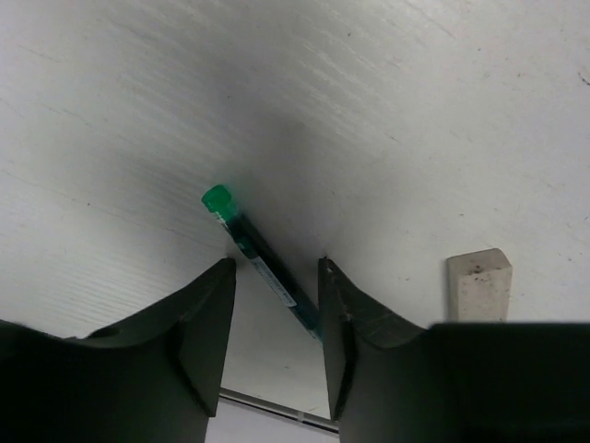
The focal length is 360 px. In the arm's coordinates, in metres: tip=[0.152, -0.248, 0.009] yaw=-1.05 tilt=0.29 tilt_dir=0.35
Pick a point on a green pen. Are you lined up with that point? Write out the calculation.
Green pen: at (218, 198)
Where the gripper would land: (274, 265)
Gap right in the picture ~ -0.019 m
Gap up in the picture ~ 0.035 m
Picture right, in the arm's axes = (cos(yaw), sin(yaw)) = (cos(-1.05), sin(-1.05)) = (0.498, -0.867)
Picture up, in the arm's axes = (-sin(yaw), cos(yaw)) = (0.867, 0.498)
Move = gap right * picture right + gap up * picture up = -0.019 * (0.498, -0.867) + 0.035 * (0.867, 0.498) = (0.021, 0.034) m
Goal = tip + move = (0.152, -0.248) + (0.021, 0.034) = (0.173, -0.214) m
Length of the move = sqrt(0.021**2 + 0.034**2) = 0.040 m
Lined up (within 0.02 m)? 0.040 >= 0.02, so no
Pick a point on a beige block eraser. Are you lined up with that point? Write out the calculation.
Beige block eraser: at (480, 276)
Where the gripper would land: (274, 265)
Gap right in the picture ~ 0.079 m
Gap up in the picture ~ 0.003 m
Picture right, in the arm's axes = (cos(yaw), sin(yaw)) = (cos(-1.05), sin(-1.05)) = (0.498, -0.867)
Picture up, in the arm's axes = (-sin(yaw), cos(yaw)) = (0.867, 0.498)
Move = gap right * picture right + gap up * picture up = 0.079 * (0.498, -0.867) + 0.003 * (0.867, 0.498) = (0.042, -0.067) m
Goal = tip + move = (0.152, -0.248) + (0.042, -0.067) = (0.194, -0.315) m
Length of the move = sqrt(0.042**2 + (-0.067)**2) = 0.079 m
Lined up (within 0.02 m)? 0.079 >= 0.02, so no
